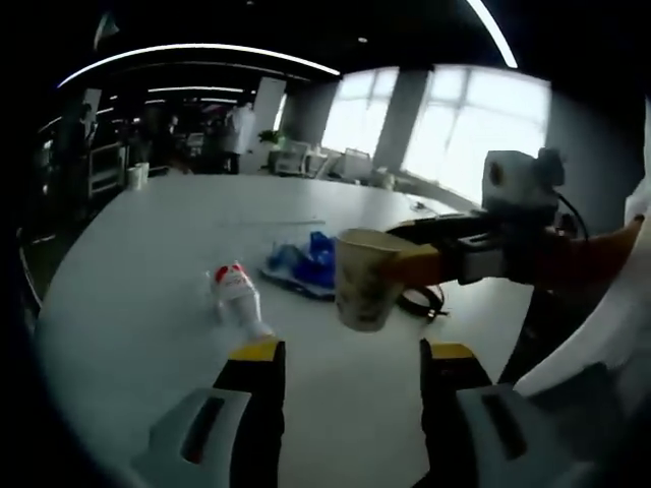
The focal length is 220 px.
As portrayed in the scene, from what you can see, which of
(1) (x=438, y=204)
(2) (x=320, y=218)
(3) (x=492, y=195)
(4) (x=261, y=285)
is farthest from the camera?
(1) (x=438, y=204)

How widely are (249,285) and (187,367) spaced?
128 millimetres

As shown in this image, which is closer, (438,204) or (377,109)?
(438,204)

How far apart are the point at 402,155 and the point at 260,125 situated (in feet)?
12.879

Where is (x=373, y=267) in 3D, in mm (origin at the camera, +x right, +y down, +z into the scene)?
(20, 12, 159)

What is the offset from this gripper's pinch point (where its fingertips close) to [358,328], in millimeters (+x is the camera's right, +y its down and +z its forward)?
(13, 20, 63)

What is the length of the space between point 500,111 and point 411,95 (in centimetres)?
137.8

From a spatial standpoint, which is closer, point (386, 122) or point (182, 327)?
point (182, 327)

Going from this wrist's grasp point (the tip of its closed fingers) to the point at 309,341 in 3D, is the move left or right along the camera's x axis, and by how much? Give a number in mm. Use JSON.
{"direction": "left", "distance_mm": 45}

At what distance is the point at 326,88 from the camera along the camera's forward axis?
400.1 cm

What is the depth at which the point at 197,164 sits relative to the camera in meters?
2.125

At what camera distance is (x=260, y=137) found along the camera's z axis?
10.124ft

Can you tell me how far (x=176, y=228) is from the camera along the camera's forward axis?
38.1cm

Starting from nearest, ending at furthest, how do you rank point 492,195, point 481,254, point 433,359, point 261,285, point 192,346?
point 433,359 < point 481,254 < point 492,195 < point 192,346 < point 261,285

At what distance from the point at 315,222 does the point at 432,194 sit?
2.312 meters

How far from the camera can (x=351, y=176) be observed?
7.727 ft

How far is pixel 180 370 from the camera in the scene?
152 mm

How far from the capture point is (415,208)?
120.8cm

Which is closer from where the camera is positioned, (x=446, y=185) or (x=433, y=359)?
(x=433, y=359)

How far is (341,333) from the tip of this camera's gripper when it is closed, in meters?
0.167

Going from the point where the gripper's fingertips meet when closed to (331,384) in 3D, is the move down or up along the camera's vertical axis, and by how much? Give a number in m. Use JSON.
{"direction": "down", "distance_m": 0.097}

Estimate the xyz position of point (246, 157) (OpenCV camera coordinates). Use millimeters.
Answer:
(-1453, -1359, 2672)

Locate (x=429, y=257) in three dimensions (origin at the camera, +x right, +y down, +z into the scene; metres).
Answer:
(0.056, 0.005, 0.140)

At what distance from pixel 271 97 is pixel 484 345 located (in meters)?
6.146

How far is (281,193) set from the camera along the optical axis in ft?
2.624

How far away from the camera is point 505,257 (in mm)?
134

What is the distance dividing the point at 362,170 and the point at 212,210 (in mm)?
2169
